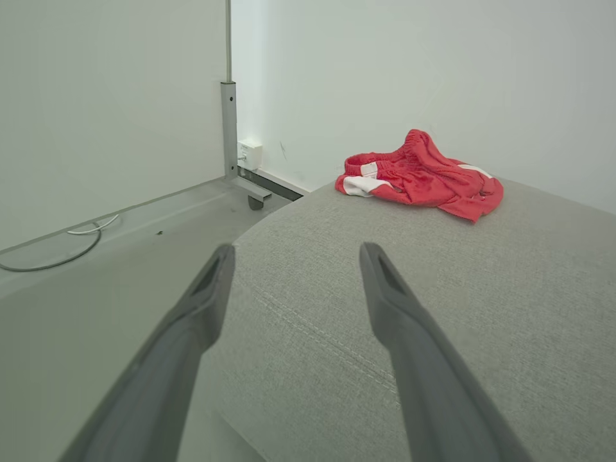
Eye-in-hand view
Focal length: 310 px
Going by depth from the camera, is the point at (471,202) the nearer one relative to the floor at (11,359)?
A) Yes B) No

A

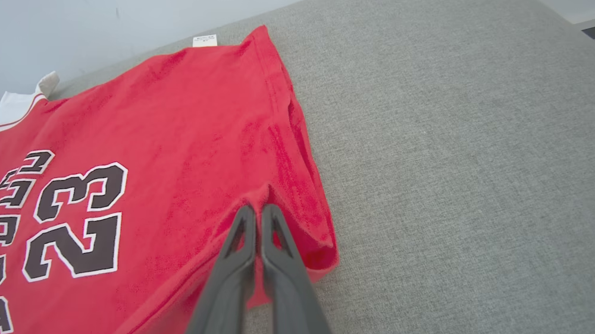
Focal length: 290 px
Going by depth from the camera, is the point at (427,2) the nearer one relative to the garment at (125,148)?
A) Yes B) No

B

